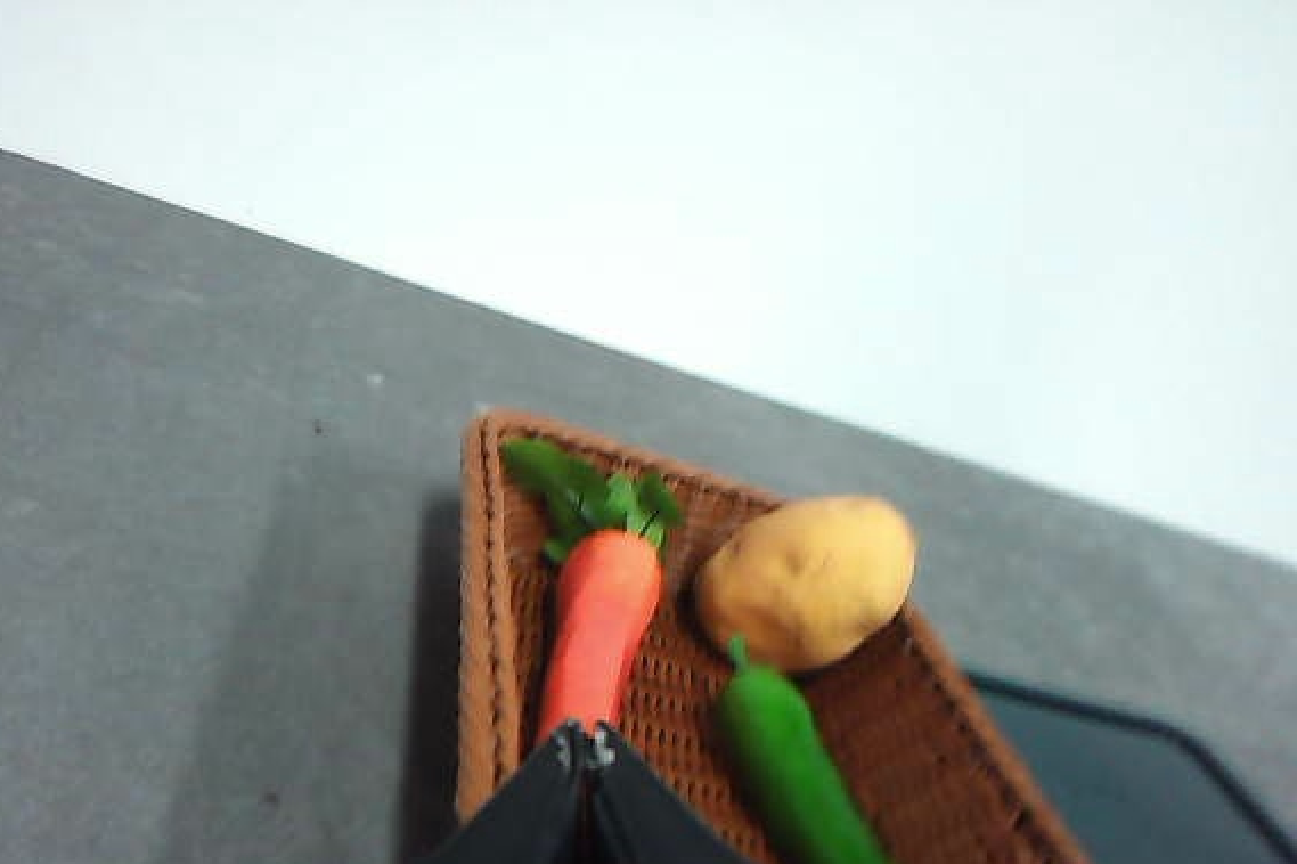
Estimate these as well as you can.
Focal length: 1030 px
Q: Would you mind estimating how wide the potato is? Report lengths in millimeters. A rough figure will do. Just the number.
A: 64
Q: Let me know the length of the potato. Report lengths in millimeters. A rough figure will do. Just the number.
A: 92
Q: What's the distance between the potato at (x=808, y=582) and the pepper at (x=819, y=799)? Report lengths in millimeters. A rough figure will do. Just the number.
A: 92
Q: Which of the potato and the pepper is the camera farther from?
A: potato
Q: The carrot — depth? Report lengths in millimeters. A rough figure will do. Just the number.
A: 352
